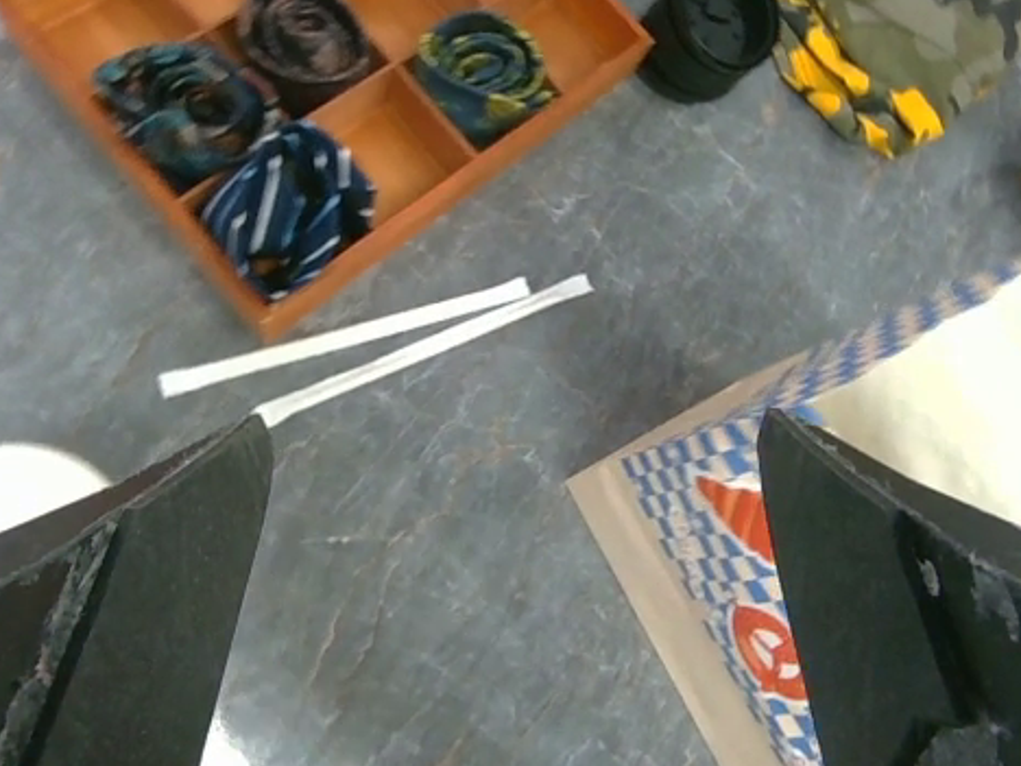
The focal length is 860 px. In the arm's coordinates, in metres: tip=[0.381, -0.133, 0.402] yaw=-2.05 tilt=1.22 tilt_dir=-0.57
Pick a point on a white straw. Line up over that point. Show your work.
White straw: pixel (437, 343)
Spot straight below the gripper: (365, 564)
Gap right in the image ≈ 0.040 m
Gap up in the image ≈ 0.140 m
Image right, in the arm's axes = (cos(yaw), sin(yaw)) = (cos(-2.05), sin(-2.05)) = (-0.461, -0.887)
Image up, in the arm's axes = (-sin(yaw), cos(yaw)) = (0.887, -0.461)
Move = gap right · image right + gap up · image up = 0.040 · (-0.461, -0.887) + 0.140 · (0.887, -0.461) = (0.106, -0.100) m
Goal = tip + move = (0.381, -0.133) + (0.106, -0.100) = (0.487, -0.233) m
Distance to move = √(0.106² + (-0.100)²) = 0.146 m
Lined up before the move (within 0.02 m)? 0.146 ≥ 0.02, so no
